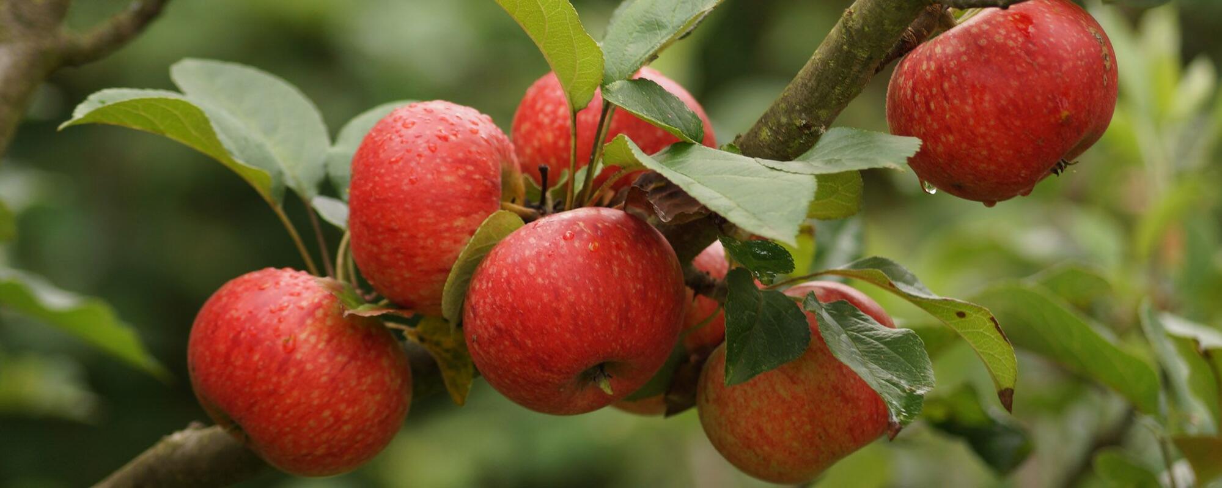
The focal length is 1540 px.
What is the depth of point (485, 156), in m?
0.48
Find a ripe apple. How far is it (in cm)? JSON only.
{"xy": [297, 373], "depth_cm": 48.0}
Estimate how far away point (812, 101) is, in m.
0.44
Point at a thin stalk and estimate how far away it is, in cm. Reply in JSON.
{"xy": [596, 148], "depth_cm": 46.6}
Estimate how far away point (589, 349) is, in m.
0.44
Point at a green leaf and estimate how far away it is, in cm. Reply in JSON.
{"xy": [175, 127], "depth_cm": 49.7}
